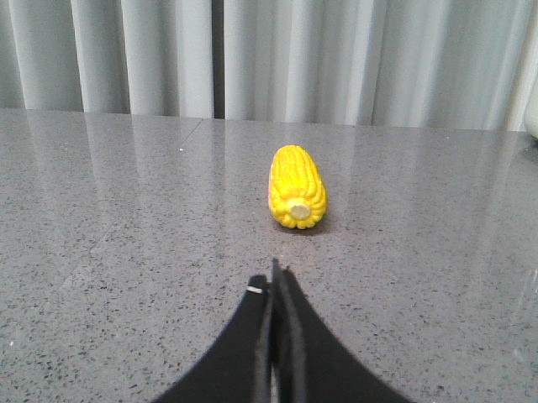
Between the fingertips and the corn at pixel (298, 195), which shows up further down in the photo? the fingertips
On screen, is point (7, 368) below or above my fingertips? below
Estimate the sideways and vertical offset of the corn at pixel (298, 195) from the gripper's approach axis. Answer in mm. right by 22 mm, down by 53 mm
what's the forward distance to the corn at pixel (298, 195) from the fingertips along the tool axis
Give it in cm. approximately 22.5 cm
